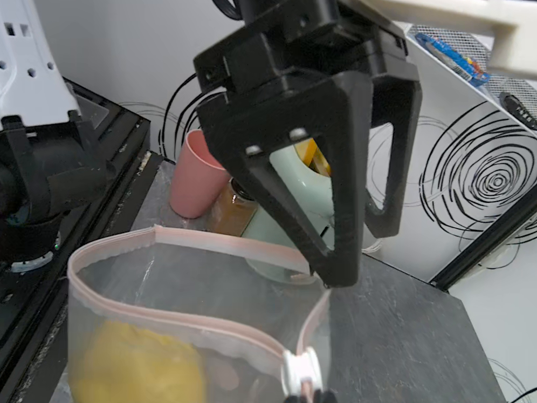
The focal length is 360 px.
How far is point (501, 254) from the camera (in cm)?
81.2
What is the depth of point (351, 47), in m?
0.14
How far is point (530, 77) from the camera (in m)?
0.12
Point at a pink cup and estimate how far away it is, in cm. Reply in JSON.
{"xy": [201, 176], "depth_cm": 46.9}
